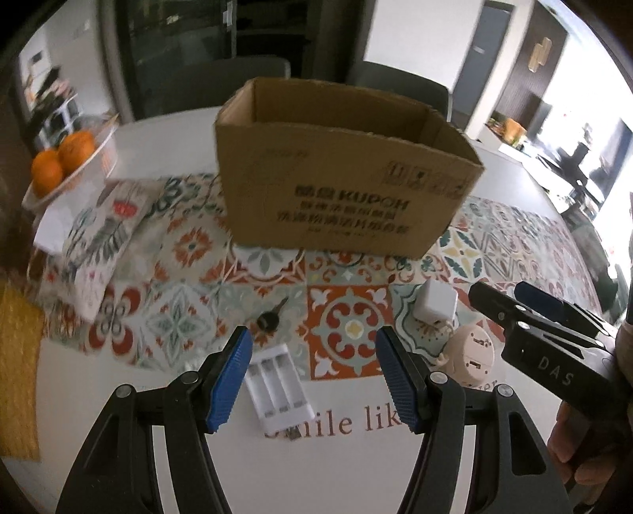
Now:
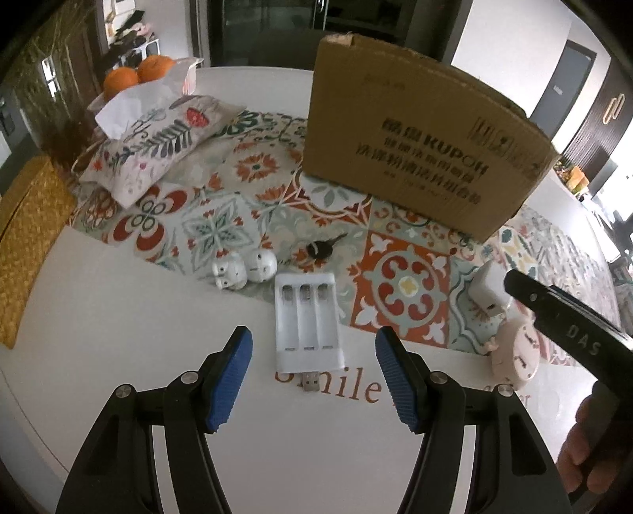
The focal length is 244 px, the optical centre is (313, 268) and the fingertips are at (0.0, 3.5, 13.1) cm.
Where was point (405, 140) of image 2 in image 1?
[320, 199]
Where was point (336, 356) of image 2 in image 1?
[306, 410]
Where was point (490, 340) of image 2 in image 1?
[440, 356]
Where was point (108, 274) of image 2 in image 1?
[100, 382]
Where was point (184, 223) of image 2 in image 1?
[147, 322]
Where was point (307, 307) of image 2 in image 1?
[272, 376]
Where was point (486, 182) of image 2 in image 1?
[411, 213]
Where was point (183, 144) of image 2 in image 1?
[120, 240]
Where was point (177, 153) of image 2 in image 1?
[117, 251]
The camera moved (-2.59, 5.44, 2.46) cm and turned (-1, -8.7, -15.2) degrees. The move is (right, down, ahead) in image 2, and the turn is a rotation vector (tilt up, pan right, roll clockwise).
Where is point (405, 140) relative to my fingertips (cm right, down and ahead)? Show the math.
Match in image 1: (320, 199)
Lens distortion: too large to triangulate
Depth ≈ 17.8 cm
Right of the camera ≈ 7.9 cm
Down from the camera ≈ -11.1 cm
Offset = (right, down, depth) - fingertips = (7.9, -11.1, 17.8) - (0.0, 3.5, 13.1) = (7.9, -14.6, 4.7) cm
Would the fingertips close on that exact spot? no
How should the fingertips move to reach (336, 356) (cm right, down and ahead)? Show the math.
Match in image 1: (306, 410)
Lens distortion: too large to triangulate
Depth ≈ 16.1 cm
Right of the camera ≈ 1.6 cm
Down from the camera ≈ 6.1 cm
Offset = (right, down, depth) - fingertips = (1.6, 6.1, 16.1) - (0.0, 3.5, 13.1) = (1.6, 2.6, 3.0) cm
Would the fingertips close on that exact spot? no
